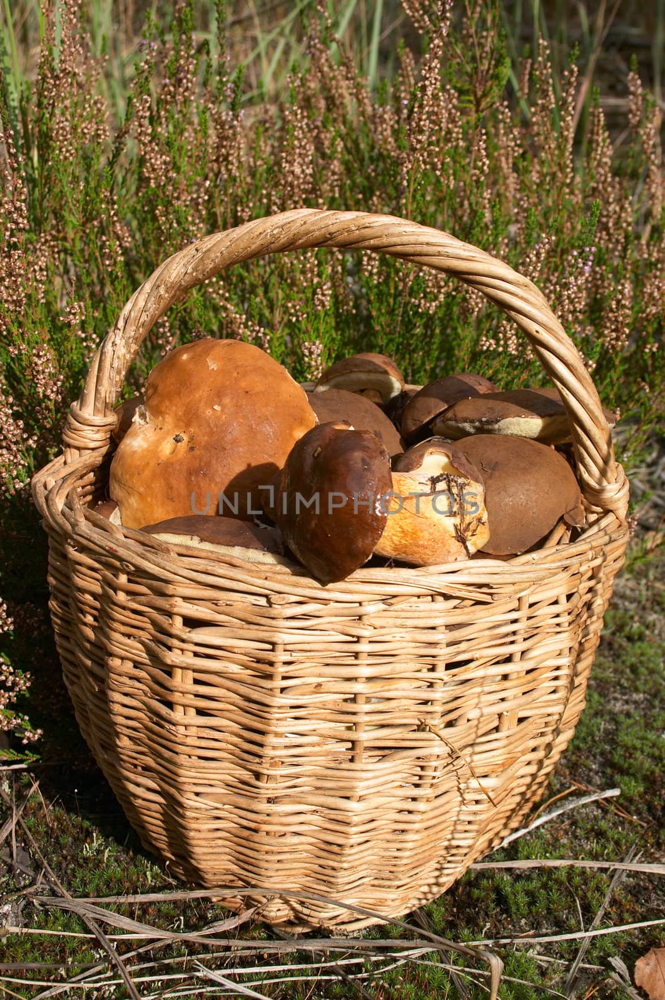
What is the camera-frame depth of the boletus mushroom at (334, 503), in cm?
86.5
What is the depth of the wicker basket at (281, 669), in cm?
91.1
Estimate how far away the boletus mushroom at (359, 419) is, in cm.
101.2
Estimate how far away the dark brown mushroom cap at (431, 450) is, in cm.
92.1
